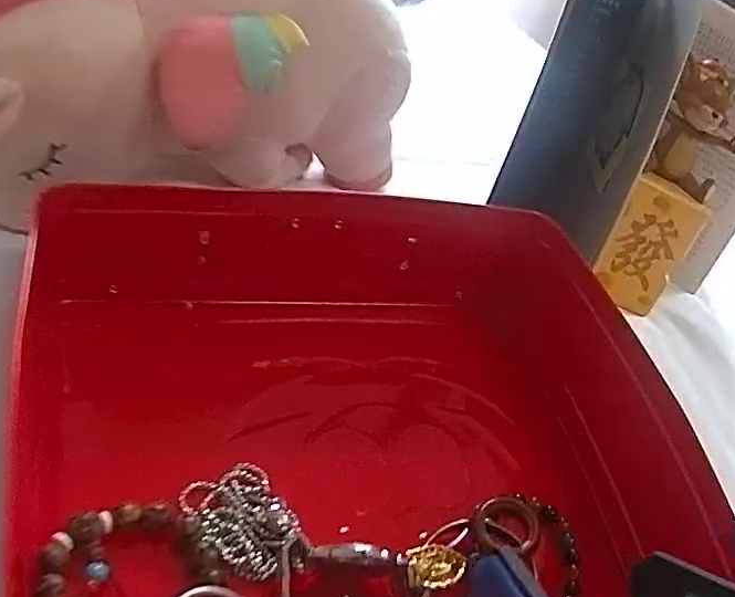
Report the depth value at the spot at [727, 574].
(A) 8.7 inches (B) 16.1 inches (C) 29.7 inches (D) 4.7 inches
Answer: A
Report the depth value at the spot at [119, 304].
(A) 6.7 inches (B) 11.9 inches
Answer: B
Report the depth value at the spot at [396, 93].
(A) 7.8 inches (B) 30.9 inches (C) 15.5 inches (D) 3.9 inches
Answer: C
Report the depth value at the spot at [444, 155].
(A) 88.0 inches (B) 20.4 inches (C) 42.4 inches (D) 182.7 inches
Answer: B
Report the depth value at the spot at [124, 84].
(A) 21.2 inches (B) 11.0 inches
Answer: B
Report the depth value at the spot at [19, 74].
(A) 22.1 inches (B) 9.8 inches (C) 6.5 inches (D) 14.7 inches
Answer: B
